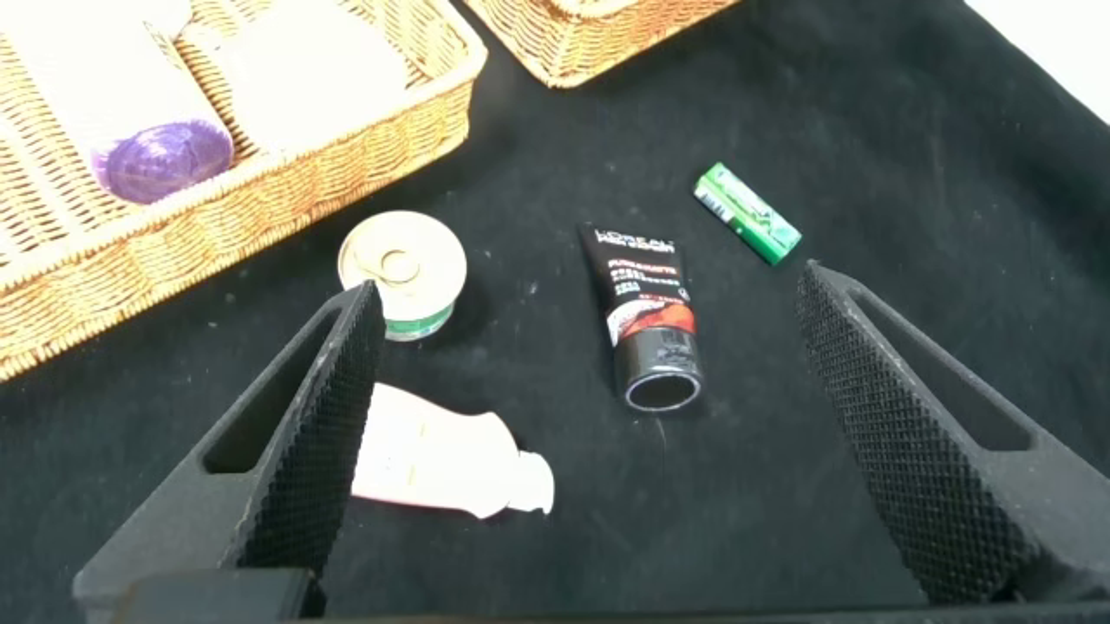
[request] A person stands across from the camera looking straight at it. To that person, is the bottle @ 441,458 on the left or right side of the tube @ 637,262?
[reply] Right.
[request] Sliding the bottle @ 441,458 away from the tube? Push it left or right, as the camera sees it?
[reply] Left.
